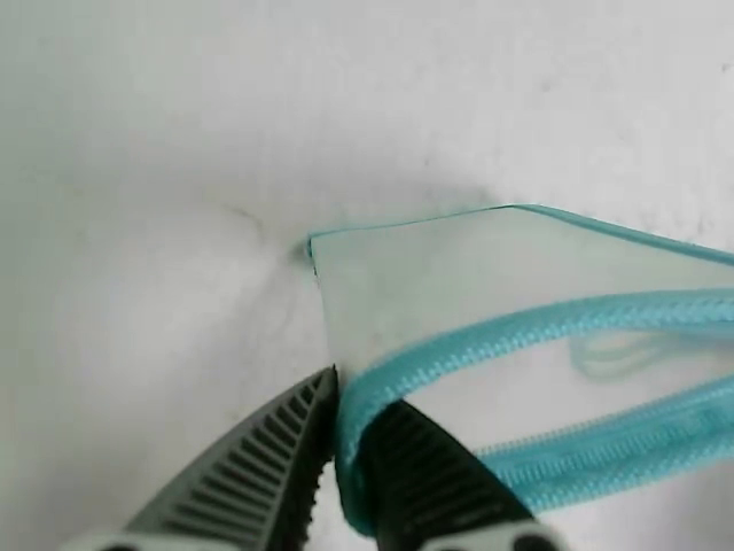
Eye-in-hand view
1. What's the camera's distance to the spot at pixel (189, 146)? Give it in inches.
Around 11.9 inches
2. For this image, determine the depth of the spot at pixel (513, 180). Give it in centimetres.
Around 29.7 centimetres
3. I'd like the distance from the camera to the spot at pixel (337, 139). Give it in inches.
Around 11.8 inches
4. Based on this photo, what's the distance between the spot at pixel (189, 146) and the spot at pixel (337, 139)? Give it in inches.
Around 3.4 inches
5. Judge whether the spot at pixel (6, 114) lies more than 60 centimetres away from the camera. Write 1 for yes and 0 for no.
0
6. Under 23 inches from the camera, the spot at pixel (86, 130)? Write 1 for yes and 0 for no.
1
